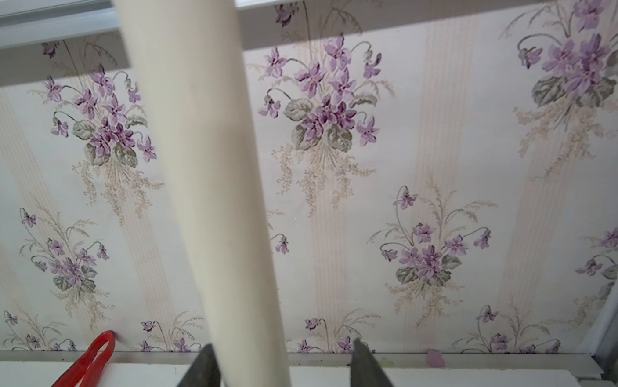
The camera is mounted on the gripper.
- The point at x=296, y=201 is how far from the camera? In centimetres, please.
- The point at x=296, y=201 is at a depth of 33.4 cm.
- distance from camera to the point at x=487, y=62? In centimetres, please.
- From where the picture was taken, the point at x=487, y=62 is about 27.4 cm away.
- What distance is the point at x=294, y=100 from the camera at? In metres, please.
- The range from the camera to the point at x=294, y=100 is 0.288 m.
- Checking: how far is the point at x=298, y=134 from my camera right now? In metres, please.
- From the lens, the point at x=298, y=134 is about 0.303 m away.
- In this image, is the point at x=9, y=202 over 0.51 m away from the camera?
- no
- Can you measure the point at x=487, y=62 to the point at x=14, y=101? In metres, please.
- distance from the point at x=487, y=62 to the point at x=14, y=101 is roughly 0.468 m
